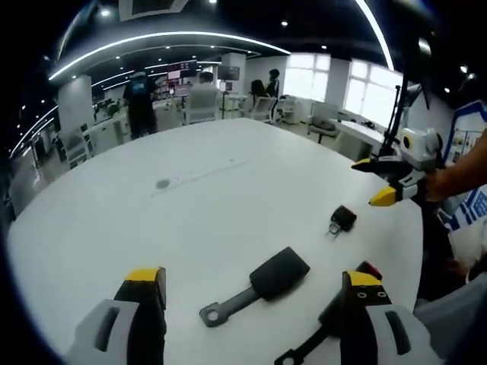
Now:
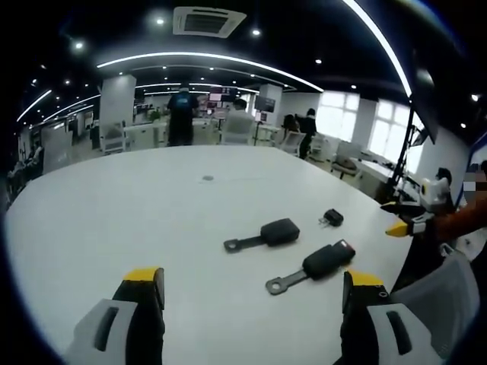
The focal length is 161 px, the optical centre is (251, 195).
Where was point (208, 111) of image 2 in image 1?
[171, 91]
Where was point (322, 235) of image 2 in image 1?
[335, 252]
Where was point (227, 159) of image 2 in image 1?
[188, 145]
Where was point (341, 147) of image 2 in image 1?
[315, 108]
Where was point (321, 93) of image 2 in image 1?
[288, 55]
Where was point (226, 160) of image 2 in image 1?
[186, 148]
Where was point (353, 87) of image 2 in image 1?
[323, 47]
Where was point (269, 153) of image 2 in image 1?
[242, 126]
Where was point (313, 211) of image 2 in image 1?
[316, 211]
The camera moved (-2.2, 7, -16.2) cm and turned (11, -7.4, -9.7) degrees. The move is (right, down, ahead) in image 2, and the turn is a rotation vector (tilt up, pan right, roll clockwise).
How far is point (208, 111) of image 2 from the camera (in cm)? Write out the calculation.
In image 1: (171, 91)
Lens distortion: too large to triangulate
Depth by eye ≈ 310.2 cm
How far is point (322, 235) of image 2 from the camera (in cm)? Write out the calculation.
In image 1: (335, 252)
Lens distortion: too large to triangulate
Depth by eye ≈ 35.4 cm
